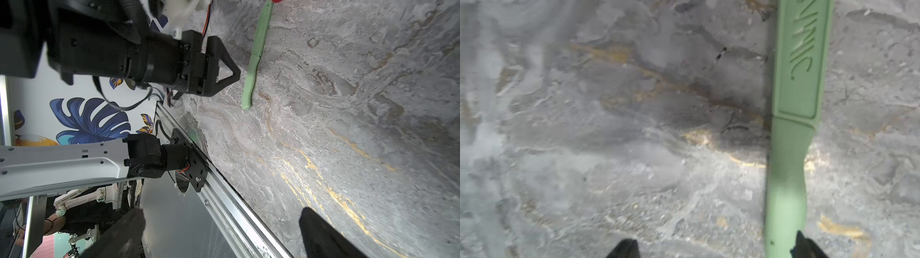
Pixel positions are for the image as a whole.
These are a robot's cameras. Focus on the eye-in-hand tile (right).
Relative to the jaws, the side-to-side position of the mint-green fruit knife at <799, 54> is 3.3 cm to the right.
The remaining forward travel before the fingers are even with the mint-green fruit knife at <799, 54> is 3.8 cm.
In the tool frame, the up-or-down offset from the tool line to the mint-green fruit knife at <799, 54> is 6.1 cm up.
